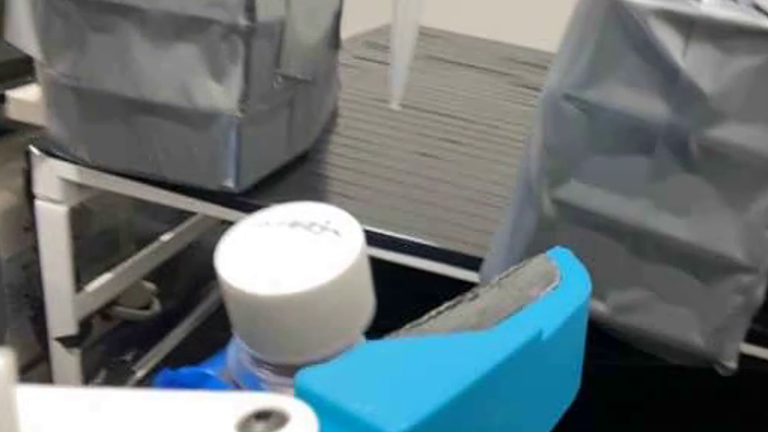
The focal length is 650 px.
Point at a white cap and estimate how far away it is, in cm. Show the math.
Pixel: (291, 265)
Opposite edges: (225, 301), (368, 265)
Apparent size = √((368 − 225)² + (301 − 265)²) = 147 px
Actual size ≈ 3.7 cm
Distance from the camera = focal length × actual size / apparent size = 650 × 3.7 / 147 = 16.4 cm
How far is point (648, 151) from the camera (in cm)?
20.9
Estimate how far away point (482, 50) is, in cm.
66.5
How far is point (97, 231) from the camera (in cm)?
33.5
